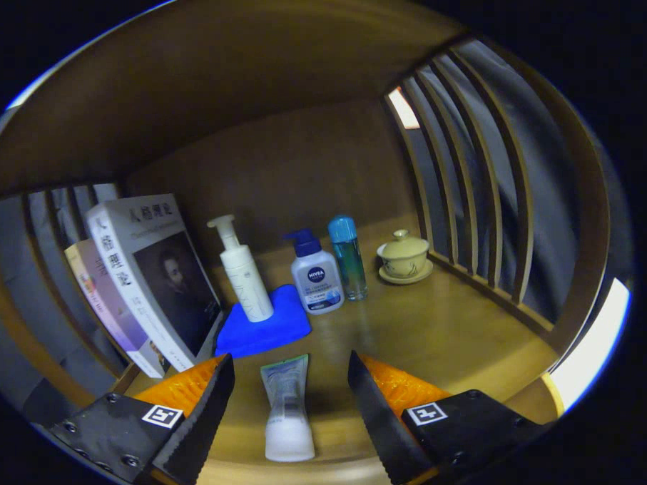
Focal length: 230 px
What's the grasp width for the shorter pump bottle at <315, 273>? (in m) Tell me briefly.

Around 0.062 metres, I'd say.

Depth reading at the white pump bottle at <236, 257>? (in m) Tell me briefly.

It's about 0.307 metres away.

Give an estimate of the distance between the tube at <280, 389> and the white pump bottle at <236, 257>. (in m) Tell me briefly.

Estimated: 0.198 metres.

the depth at the blue cloth at <246, 337>? (in m) Tell me briefly.

0.282 metres from the camera.

which of the shorter pump bottle at <315, 273> and the tube at <280, 389> does the camera see from farther away
Tell me briefly.

The shorter pump bottle lies farther out.

Straight-line distance, the shorter pump bottle at <315, 273> to the blue cloth at <246, 337>? (in m) Tell me briefly.

It comes to 0.130 metres.

